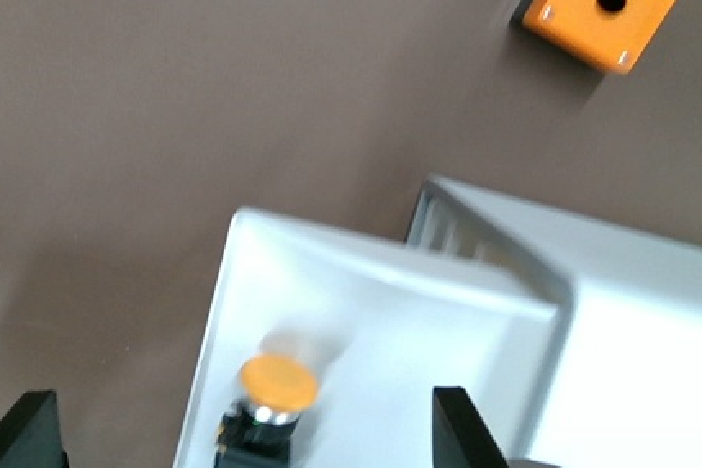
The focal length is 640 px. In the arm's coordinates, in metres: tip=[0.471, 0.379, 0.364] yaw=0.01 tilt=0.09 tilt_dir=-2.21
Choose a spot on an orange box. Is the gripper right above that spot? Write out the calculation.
Orange box: at (601, 2)
Where the gripper would land: (276, 243)
Error right in the image ~ 0.218 m
Error up in the image ~ 0.122 m
Image right, in the arm's axes = (cos(yaw), sin(yaw)) = (cos(0.01), sin(0.01)) = (1.000, 0.010)
Image up, in the arm's axes = (-sin(yaw), cos(yaw)) = (-0.010, 1.000)
Move = error right * image right + error up * image up = 0.218 * (1.000, 0.010) + 0.122 * (-0.010, 1.000) = (0.217, 0.124) m
Goal = tip + move = (0.471, 0.379) + (0.217, 0.124) = (0.688, 0.503) m
Length of the move = sqrt(0.217**2 + 0.124**2) = 0.250 m
Lined up (within 0.02 m)? 0.250 >= 0.02, so no
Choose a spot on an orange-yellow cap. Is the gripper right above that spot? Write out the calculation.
Orange-yellow cap: at (277, 383)
Where the gripper would land: (276, 243)
Error right in the image ~ 0.000 m
Error up in the image ~ -0.066 m
Image right, in the arm's axes = (cos(yaw), sin(yaw)) = (cos(0.01), sin(0.01)) = (1.000, 0.010)
Image up, in the arm's axes = (-sin(yaw), cos(yaw)) = (-0.010, 1.000)
Move = error right * image right + error up * image up = 0.000 * (1.000, 0.010) + (-0.066) * (-0.010, 1.000) = (0.001, -0.066) m
Goal = tip + move = (0.471, 0.379) + (0.001, -0.066) = (0.472, 0.313) m
Length of the move = sqrt(0.001**2 + (-0.066)**2) = 0.066 m
Lined up (within 0.02 m)? 0.066 >= 0.02, so no
